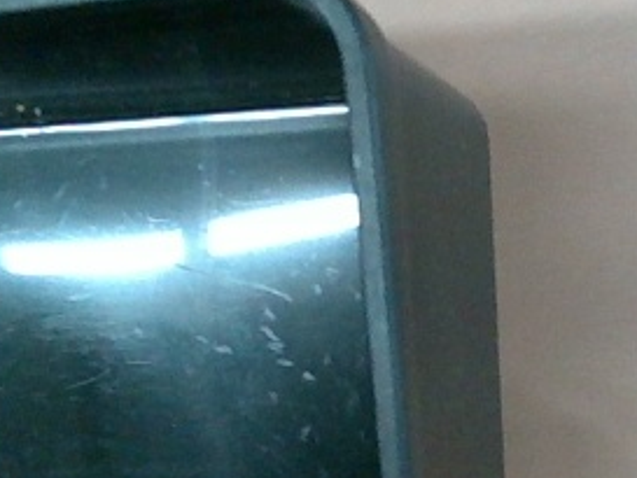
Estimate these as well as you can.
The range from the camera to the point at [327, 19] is 12.0 cm.
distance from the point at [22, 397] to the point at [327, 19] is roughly 18.3 cm
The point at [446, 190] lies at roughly 15.2 cm from the camera.
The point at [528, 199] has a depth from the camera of 24.3 cm.
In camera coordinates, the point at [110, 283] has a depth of 24.8 cm.
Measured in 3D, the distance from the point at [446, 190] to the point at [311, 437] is 10.5 cm.
